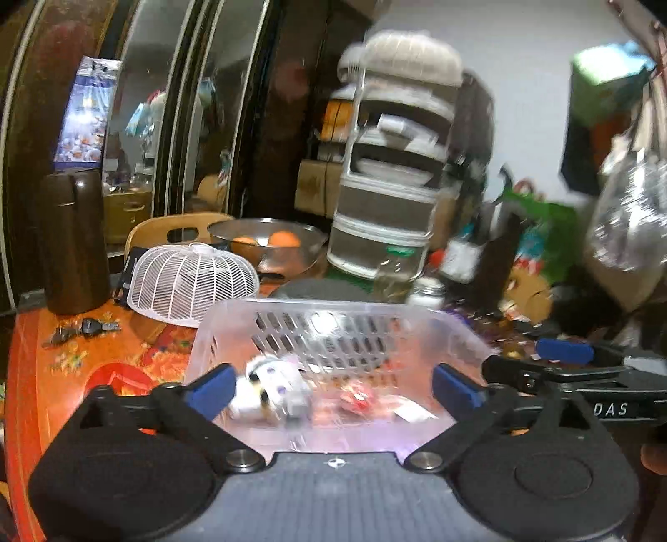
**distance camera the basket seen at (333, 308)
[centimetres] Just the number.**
34.9

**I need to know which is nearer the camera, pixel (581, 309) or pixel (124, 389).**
pixel (124, 389)

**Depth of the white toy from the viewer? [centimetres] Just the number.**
29.6

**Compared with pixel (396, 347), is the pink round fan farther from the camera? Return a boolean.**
No pink round fan visible

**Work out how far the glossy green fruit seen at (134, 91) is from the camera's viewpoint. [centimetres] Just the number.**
Not in the image

